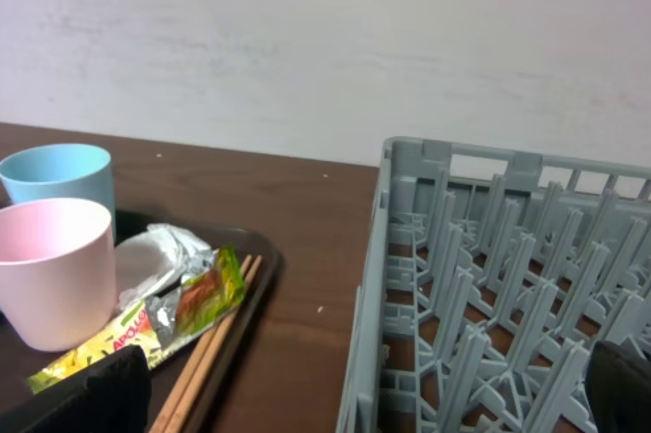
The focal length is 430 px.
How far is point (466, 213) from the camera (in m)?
0.475
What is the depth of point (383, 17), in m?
0.524
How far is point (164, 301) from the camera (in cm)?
29.6
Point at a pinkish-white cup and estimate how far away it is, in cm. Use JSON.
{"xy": [37, 247], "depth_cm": 29.1}
